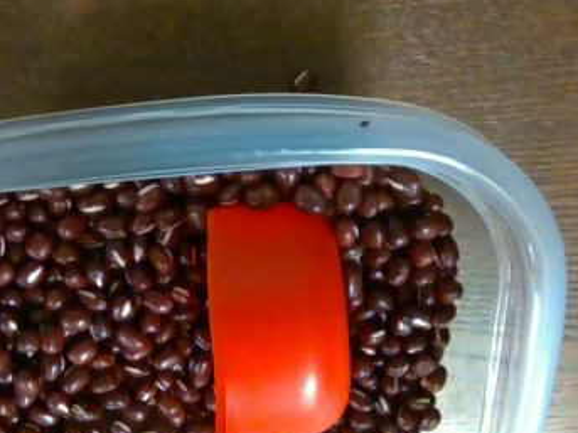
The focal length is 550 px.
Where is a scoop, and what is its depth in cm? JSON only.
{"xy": [277, 295], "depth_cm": 11.4}
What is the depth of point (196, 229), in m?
0.126
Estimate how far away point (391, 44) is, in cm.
15.6
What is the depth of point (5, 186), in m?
0.099
